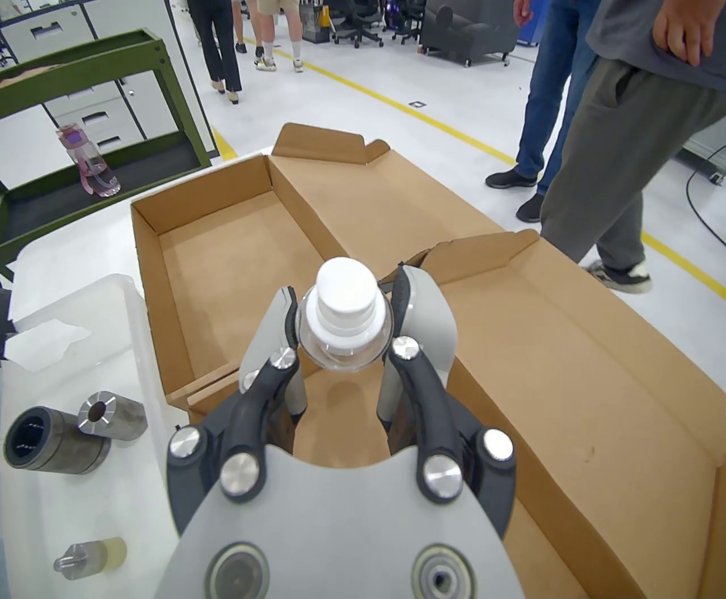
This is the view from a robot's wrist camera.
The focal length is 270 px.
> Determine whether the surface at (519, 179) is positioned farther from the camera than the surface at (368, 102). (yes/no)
no
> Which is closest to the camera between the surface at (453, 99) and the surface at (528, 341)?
surface at (528, 341)
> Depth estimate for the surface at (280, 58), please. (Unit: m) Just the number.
2.96
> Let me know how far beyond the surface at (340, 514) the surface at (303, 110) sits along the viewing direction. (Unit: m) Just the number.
2.03
